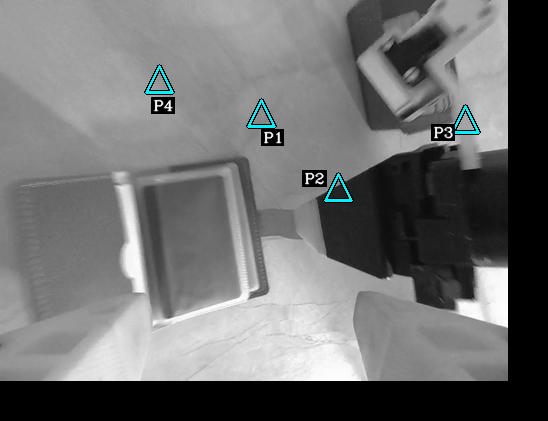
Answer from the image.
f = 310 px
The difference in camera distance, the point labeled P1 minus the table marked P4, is 3.5 centimeters.
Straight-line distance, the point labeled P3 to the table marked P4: 17.6 centimeters.
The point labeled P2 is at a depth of 16.8 centimeters.
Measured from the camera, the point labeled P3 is 13.3 centimeters away.
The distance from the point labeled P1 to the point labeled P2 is 10.3 centimeters.
